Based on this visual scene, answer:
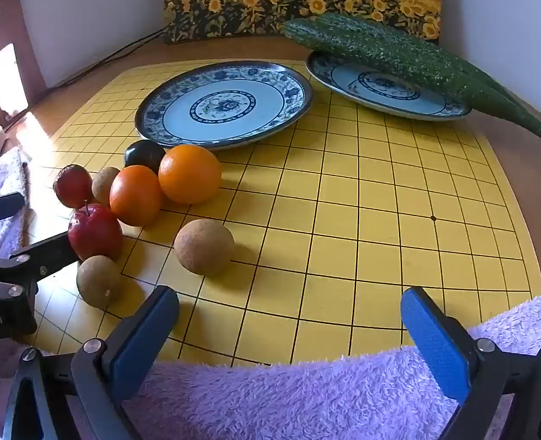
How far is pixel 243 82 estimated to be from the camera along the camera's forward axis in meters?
0.23

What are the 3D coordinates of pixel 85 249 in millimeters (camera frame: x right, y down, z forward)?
(-93, 16, 111)

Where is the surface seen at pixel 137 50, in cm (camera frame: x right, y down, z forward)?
(-26.5, -32.2, 39.5)

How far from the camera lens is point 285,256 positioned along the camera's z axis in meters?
0.13

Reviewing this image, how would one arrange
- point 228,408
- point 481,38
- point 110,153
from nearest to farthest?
point 228,408 → point 110,153 → point 481,38

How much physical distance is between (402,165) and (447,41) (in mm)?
442

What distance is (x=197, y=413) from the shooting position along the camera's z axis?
7.4cm

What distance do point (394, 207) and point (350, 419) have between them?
0.11 meters

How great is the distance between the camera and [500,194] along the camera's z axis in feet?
0.47

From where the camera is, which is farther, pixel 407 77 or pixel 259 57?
pixel 259 57

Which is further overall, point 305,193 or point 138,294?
point 305,193

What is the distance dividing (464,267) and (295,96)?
0.18 metres

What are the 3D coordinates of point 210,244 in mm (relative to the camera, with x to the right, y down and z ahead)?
(-26, 10, 112)

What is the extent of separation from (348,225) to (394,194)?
39 mm

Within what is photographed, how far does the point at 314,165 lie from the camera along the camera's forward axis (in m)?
0.16

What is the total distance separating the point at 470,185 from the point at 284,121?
0.14m

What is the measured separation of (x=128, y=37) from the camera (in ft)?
1.32

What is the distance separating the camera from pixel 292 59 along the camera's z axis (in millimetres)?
286

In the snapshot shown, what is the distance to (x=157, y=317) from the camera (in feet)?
0.29

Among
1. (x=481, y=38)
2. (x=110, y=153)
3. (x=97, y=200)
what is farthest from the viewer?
(x=481, y=38)

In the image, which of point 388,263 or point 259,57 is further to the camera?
point 259,57

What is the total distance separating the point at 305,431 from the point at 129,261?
0.12 m

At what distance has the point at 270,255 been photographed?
0.423 ft
